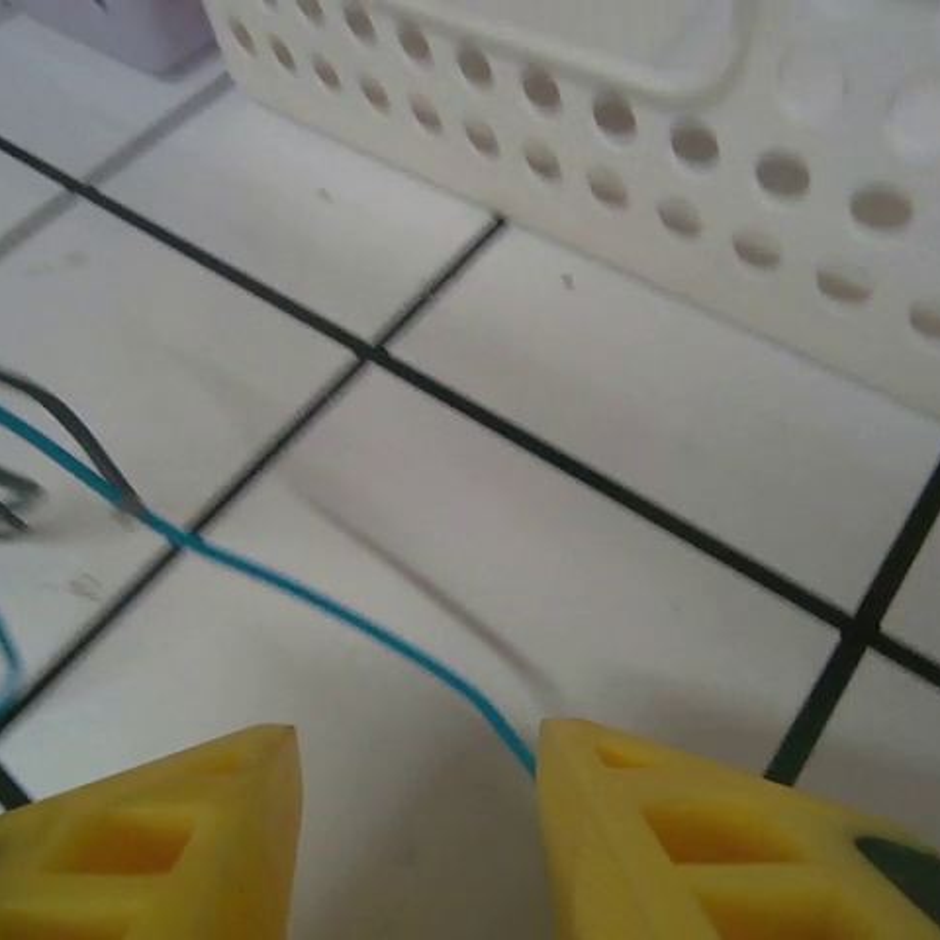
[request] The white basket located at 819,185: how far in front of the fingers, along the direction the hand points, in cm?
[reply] 5.2
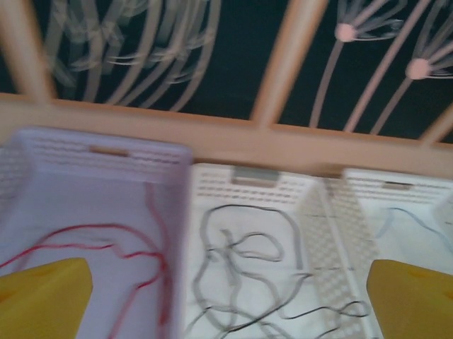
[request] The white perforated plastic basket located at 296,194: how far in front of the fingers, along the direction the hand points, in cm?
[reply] 33.9
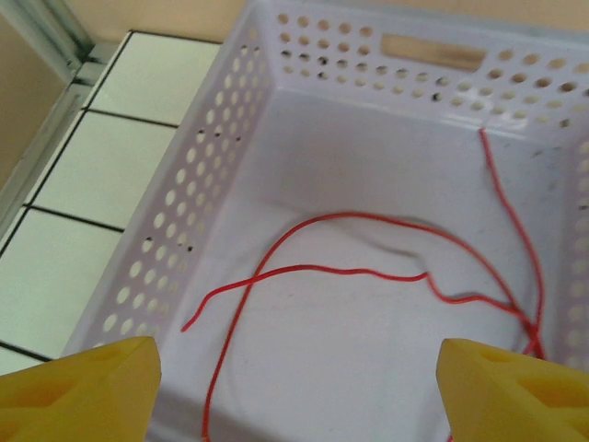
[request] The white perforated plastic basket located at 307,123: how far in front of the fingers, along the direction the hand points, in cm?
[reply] 23.3
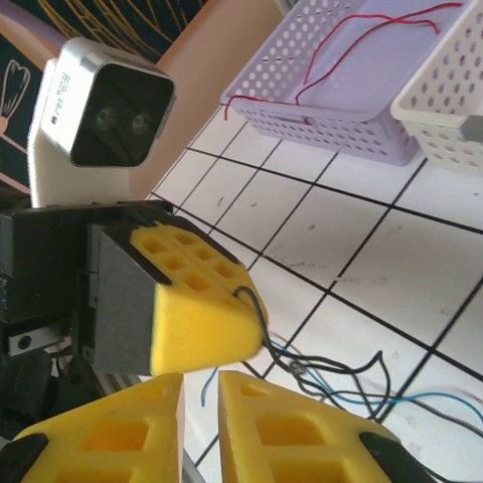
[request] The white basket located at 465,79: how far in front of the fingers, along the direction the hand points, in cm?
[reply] 30.8
